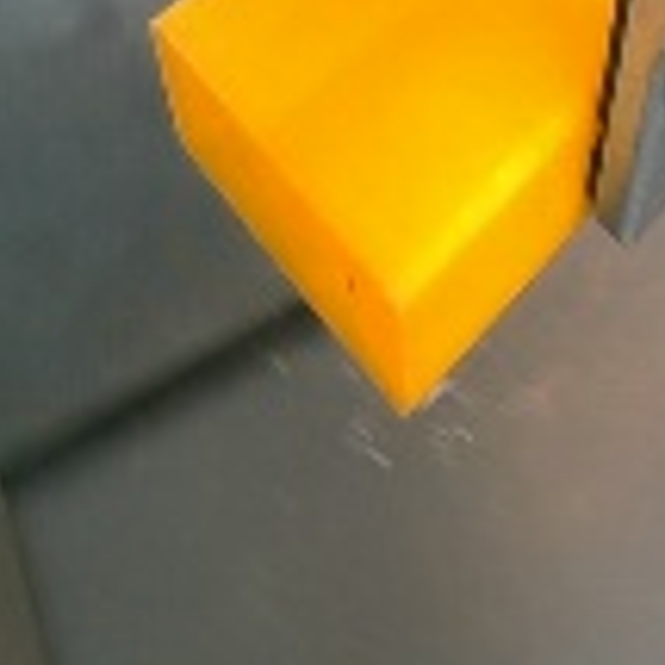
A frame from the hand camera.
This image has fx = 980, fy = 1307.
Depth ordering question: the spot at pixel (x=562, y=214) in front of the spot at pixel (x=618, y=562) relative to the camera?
yes
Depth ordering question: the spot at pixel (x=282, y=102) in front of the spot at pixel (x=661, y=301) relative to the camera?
yes
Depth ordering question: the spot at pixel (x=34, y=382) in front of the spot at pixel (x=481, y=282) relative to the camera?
no
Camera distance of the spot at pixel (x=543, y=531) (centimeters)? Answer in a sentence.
The depth at the spot at pixel (x=543, y=531) is 30.0 cm.
